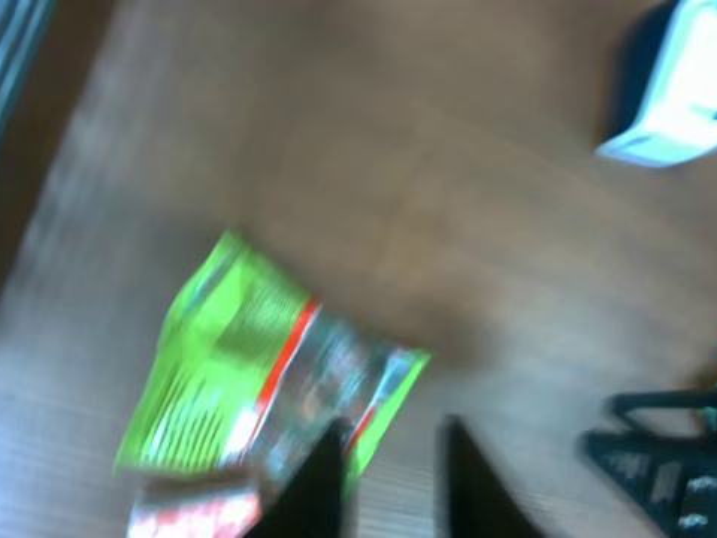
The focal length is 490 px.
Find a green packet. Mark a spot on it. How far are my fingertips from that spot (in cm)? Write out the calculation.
Where the fingertips would meet: pixel (394, 442), depth ~ 9.5 cm
Green packet: pixel (266, 368), depth ~ 30.5 cm
Forward = object depth - fingertip depth = 30.5 - 9.5 = 21.0 cm
Right of the fingertips ~ -8.3 cm
Down from the fingertips ~ 2.8 cm
Straight-line distance = sqrt(forward**2 + right**2 + down**2) = sqrt(21.0**2 + (-8.3)**2 + 2.8**2) = 22.8 cm
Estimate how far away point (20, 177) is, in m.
0.281
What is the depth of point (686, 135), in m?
0.379
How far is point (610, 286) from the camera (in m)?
0.434
